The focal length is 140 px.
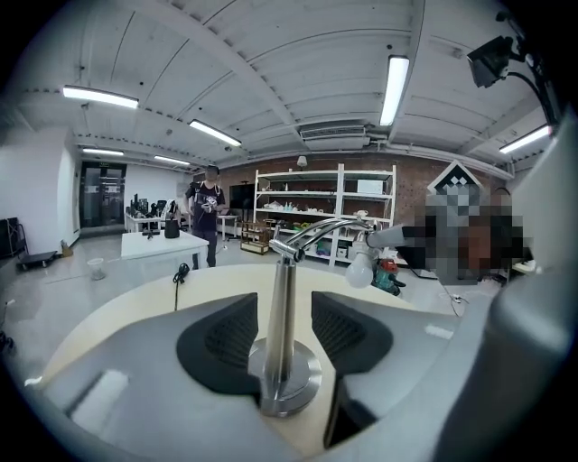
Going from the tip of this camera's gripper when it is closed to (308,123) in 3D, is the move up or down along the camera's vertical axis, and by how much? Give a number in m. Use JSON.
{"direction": "up", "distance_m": 1.980}

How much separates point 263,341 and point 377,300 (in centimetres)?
41.4

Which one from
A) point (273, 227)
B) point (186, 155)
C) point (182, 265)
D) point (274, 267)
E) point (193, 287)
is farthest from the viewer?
point (186, 155)

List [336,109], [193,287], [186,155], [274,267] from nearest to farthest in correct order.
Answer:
[193,287]
[274,267]
[336,109]
[186,155]

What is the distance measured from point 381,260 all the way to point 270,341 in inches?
88.65

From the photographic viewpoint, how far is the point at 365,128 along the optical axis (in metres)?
1.983

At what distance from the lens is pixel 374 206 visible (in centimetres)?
271.2

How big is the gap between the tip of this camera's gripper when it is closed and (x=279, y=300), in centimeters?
4.0

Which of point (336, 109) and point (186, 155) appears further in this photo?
point (186, 155)

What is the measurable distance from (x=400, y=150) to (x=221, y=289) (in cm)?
366.0

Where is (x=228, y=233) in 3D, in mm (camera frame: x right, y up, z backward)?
(-1920, -188, -4563)

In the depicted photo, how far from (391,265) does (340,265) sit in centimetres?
111.2

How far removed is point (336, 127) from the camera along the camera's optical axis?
2150mm

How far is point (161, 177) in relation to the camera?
3.926 meters

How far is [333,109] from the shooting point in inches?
74.50

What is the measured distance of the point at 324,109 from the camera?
1.938m

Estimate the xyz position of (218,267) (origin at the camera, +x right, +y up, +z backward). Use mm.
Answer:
(-317, -192, -606)

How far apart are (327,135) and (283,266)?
3.049 metres

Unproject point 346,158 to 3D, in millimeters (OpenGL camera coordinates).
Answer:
(1485, 1663, -2883)

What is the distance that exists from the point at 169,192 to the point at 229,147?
3.519 m

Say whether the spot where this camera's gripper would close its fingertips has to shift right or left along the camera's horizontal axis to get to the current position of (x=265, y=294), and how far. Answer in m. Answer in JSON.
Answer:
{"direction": "left", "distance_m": 0.073}

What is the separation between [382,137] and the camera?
2.125m

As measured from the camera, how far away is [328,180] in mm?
3071

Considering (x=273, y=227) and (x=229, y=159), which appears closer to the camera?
(x=273, y=227)

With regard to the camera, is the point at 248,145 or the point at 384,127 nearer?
the point at 384,127

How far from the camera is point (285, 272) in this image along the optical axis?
0.134 m

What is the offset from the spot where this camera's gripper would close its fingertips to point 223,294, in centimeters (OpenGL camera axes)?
(-21.2, -17.3, -30.2)
